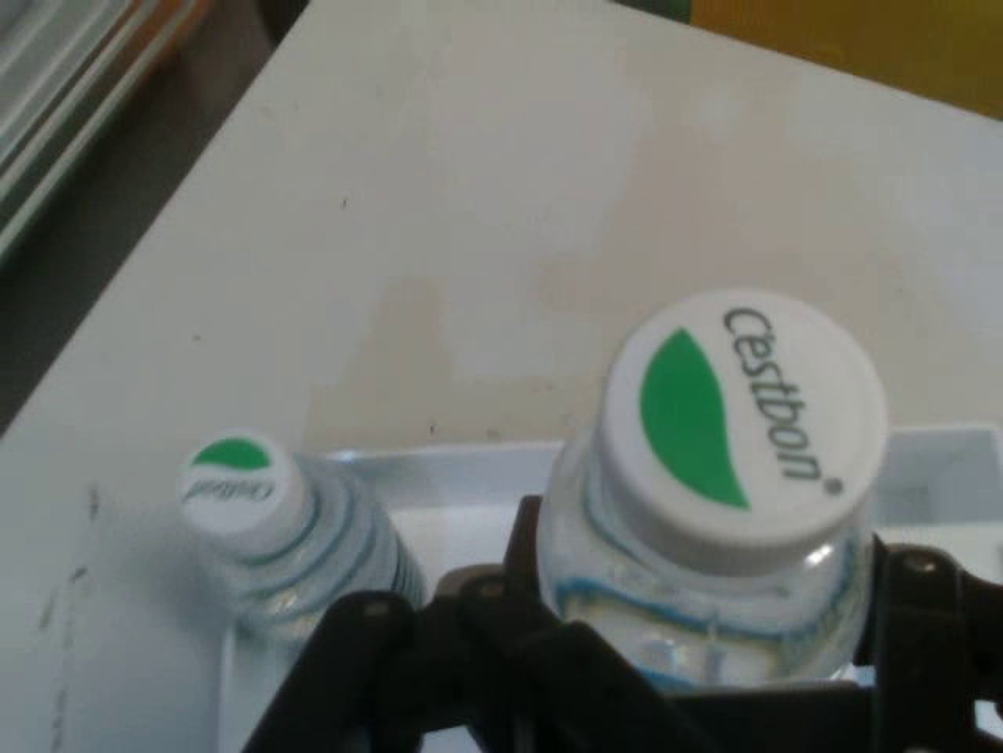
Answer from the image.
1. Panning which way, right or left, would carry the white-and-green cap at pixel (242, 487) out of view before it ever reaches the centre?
right
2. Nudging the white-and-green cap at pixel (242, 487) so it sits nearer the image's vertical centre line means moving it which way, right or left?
right
